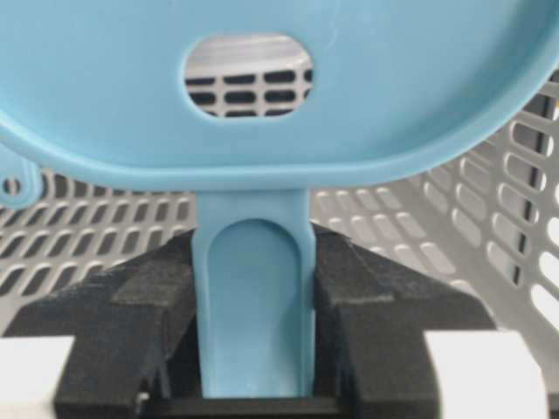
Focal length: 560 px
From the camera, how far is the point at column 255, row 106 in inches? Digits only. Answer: 15.1
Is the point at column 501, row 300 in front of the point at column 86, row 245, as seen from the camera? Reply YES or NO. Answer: YES.
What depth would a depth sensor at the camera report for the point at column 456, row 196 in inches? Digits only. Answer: 12.4
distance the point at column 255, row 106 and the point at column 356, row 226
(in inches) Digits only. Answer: 4.3
